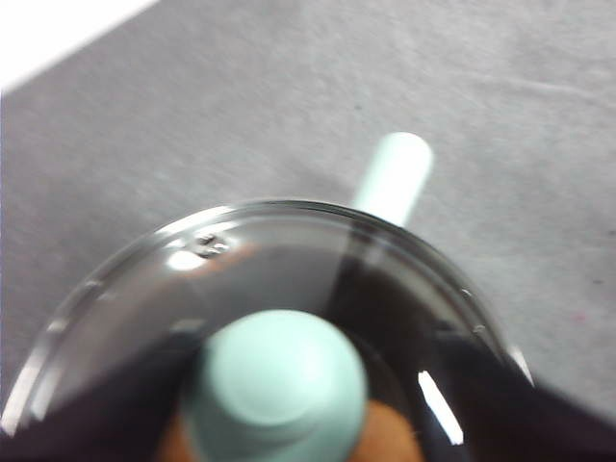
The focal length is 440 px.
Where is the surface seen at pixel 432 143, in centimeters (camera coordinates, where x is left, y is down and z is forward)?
(-10.7, -8.0, 40.1)

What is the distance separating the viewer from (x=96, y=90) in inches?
16.35

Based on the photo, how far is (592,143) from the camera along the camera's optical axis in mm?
407

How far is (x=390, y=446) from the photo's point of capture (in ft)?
0.465

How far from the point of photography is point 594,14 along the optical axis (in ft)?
1.730

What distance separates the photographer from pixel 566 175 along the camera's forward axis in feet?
1.263

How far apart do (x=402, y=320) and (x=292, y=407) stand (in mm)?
74

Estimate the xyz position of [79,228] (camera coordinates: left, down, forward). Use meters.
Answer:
(0.178, -0.002, 0.332)

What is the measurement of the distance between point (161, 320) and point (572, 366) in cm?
27.3

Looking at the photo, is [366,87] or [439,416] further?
[366,87]

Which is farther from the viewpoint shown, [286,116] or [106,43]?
[106,43]

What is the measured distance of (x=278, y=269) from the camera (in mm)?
166

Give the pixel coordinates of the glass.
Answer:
[269,260]

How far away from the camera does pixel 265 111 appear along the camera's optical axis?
413 millimetres

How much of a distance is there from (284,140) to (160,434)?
1.048 feet

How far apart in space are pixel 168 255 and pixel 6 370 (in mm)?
201

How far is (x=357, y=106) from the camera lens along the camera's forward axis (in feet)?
1.386

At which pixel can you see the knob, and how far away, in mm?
[274,380], 103 mm

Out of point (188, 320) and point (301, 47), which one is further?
point (301, 47)
